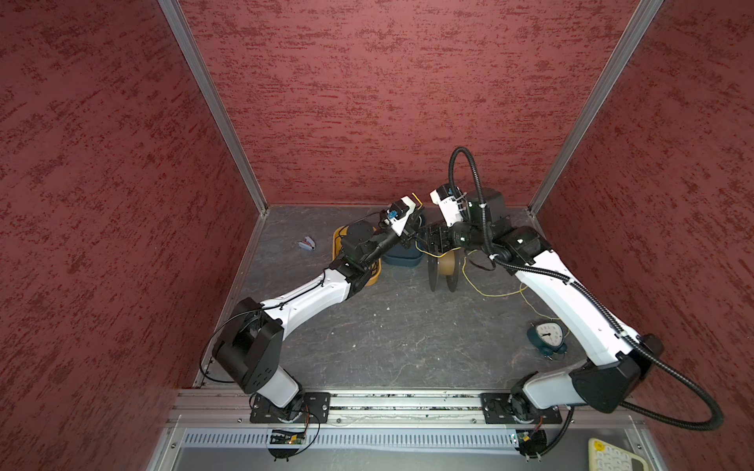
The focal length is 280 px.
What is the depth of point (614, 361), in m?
0.404
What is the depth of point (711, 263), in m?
0.587
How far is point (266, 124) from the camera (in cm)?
98.2
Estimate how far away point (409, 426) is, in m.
0.741
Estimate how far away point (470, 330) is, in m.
0.900
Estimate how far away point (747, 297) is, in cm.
53.1
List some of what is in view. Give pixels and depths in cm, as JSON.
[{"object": "perforated cable tray", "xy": [258, 440], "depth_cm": 72.2}, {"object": "yellow white calculator", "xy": [603, 456], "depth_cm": 67.7}]
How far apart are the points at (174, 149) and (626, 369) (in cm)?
105.1
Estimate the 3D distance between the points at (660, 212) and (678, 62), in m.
0.346
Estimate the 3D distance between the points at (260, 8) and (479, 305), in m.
1.061
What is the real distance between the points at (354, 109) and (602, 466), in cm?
115.7
